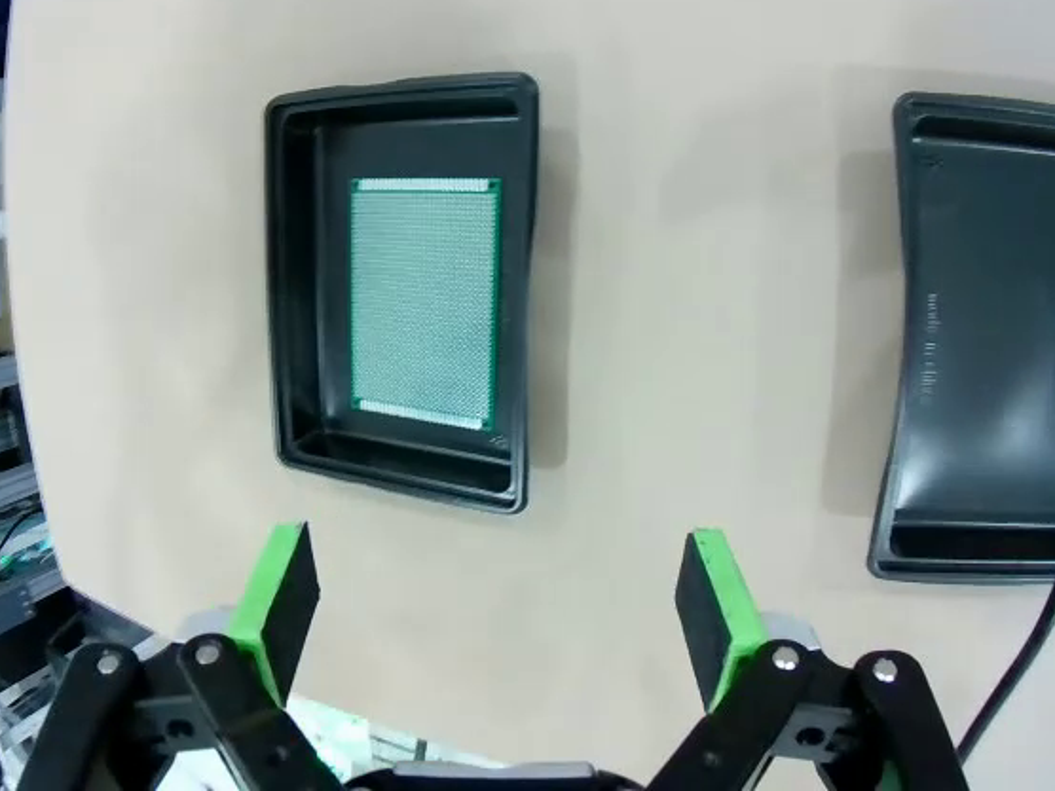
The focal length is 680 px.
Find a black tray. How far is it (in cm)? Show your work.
Position in the image: (443, 147)
Edges: (402, 82), (402, 490)
Apparent size = 490 - 82 = 408 px
True size: about 18.8 cm
Depth = focal length * true size / apparent size = 680 * 18.8 / 408 = 31.3 cm
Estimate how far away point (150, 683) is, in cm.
8.9
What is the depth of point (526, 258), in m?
0.273
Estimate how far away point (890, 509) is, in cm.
22.9
